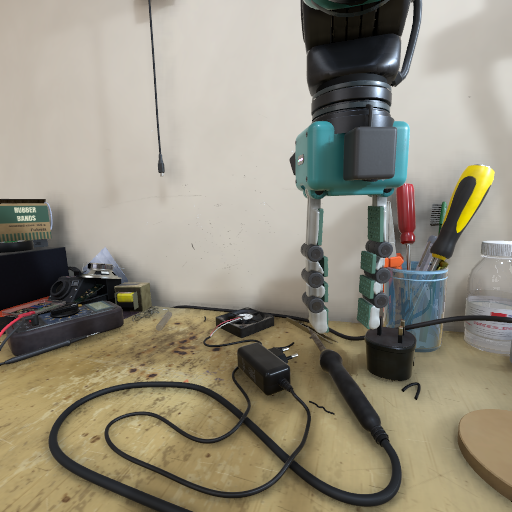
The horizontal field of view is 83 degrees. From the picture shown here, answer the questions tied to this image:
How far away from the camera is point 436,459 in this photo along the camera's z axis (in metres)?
0.21

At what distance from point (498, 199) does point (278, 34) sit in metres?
0.39

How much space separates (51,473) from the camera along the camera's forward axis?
20.7cm

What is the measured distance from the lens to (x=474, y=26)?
1.176 ft

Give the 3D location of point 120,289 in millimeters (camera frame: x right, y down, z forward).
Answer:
(-261, 64, 551)

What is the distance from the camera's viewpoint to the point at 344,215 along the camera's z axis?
1.456 ft

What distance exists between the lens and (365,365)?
0.33 m

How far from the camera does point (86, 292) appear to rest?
1.761 ft

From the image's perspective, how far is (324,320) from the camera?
26.2cm

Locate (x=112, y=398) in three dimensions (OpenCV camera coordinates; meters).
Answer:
(-0.146, 0.144, 0.290)

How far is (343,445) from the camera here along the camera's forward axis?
0.22 metres

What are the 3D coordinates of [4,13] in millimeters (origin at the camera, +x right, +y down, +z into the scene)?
(-540, -520, 615)

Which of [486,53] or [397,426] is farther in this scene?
[486,53]

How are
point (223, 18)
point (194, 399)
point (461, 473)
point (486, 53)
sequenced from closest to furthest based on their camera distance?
point (461, 473)
point (194, 399)
point (486, 53)
point (223, 18)

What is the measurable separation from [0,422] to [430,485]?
0.35 m

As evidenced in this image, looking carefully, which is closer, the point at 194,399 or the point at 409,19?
the point at 194,399

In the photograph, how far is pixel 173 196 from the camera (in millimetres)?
542

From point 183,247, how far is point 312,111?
378mm

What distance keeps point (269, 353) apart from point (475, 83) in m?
0.43

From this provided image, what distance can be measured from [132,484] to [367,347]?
0.24 m

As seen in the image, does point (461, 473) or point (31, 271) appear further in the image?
point (31, 271)

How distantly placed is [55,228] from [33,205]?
7.6cm

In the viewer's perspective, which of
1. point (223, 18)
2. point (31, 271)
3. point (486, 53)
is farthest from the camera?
point (31, 271)
